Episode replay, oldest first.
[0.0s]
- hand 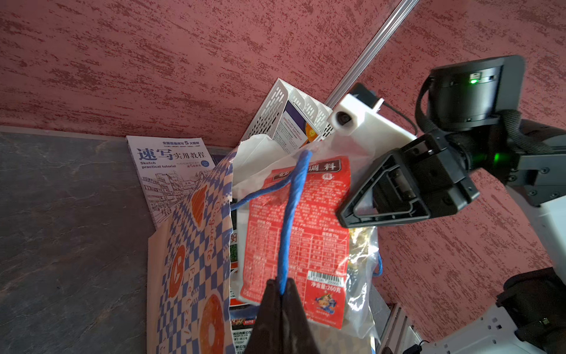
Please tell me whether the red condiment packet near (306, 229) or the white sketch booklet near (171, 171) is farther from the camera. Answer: white sketch booklet
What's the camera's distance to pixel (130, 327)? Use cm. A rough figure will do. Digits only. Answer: 29
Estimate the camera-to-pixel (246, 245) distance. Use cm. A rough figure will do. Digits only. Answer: 21
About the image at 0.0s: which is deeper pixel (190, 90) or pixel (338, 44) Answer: pixel (338, 44)
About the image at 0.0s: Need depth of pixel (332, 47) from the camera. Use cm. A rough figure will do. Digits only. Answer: 66
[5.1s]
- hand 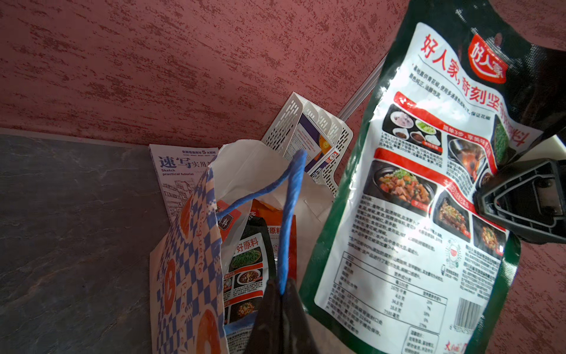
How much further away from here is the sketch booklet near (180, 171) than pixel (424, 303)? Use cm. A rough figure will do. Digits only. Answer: 37
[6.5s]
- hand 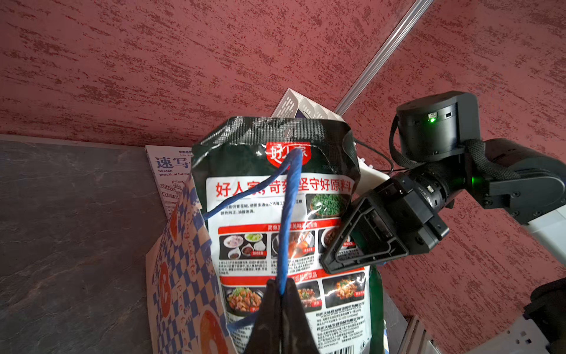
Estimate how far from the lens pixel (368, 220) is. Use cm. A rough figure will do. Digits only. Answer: 21
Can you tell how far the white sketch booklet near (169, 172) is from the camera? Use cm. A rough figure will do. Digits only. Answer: 49
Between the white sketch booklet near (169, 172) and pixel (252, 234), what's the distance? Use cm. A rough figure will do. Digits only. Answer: 40
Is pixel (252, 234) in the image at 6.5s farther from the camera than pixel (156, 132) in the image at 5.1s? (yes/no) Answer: No
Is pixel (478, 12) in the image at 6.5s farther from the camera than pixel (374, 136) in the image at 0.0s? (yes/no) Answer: Yes
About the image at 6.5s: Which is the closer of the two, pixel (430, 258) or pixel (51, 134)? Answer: pixel (51, 134)
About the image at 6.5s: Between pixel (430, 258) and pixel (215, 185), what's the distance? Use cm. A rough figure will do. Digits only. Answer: 79
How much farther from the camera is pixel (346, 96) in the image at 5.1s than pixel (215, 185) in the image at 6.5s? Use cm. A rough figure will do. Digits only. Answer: 63
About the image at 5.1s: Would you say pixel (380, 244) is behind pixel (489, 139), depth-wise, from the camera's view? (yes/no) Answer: No
